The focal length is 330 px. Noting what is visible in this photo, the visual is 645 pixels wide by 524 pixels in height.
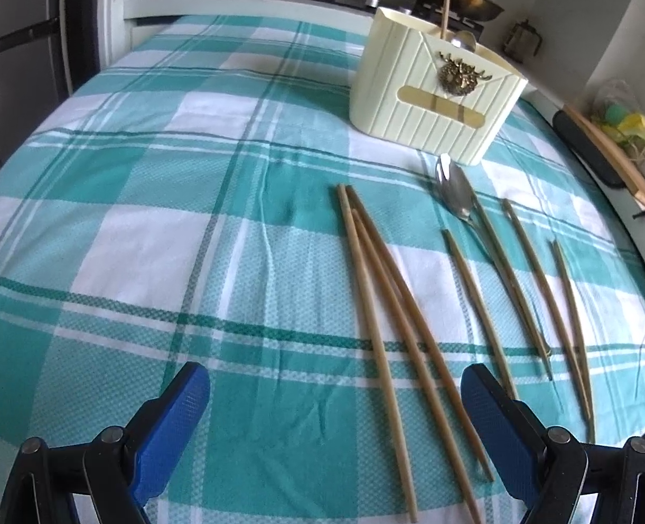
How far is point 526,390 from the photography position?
18.3 cm

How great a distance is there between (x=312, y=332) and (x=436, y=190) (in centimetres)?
19.3

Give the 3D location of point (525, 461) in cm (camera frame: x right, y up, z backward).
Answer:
(5.2, -5.1, -6.0)

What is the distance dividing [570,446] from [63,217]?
29.9 centimetres

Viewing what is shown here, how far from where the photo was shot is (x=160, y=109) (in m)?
0.284

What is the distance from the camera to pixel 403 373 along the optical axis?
175 mm

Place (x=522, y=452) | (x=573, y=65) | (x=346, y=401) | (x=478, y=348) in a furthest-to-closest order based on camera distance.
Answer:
(x=573, y=65) → (x=478, y=348) → (x=346, y=401) → (x=522, y=452)

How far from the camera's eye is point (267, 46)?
0.450 m

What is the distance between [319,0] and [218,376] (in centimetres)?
82.5

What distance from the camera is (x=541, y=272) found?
10.04 inches

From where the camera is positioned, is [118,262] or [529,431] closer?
[529,431]

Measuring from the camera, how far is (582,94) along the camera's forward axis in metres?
0.668

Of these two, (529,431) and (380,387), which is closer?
(529,431)

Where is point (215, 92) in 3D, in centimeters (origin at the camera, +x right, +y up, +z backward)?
(-12.2, 19.3, -32.2)

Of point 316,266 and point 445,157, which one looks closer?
point 316,266

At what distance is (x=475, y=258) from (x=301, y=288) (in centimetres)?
15.0

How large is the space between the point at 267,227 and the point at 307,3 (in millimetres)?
631

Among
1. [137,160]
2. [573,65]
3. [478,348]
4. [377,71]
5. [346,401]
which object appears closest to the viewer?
[346,401]

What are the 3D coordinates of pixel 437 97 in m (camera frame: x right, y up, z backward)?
(0.111, 0.163, -0.278)

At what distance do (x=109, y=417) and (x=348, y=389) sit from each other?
0.127 meters

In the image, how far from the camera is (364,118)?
12.32 inches

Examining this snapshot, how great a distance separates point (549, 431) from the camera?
64mm

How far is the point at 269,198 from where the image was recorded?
23.6 centimetres
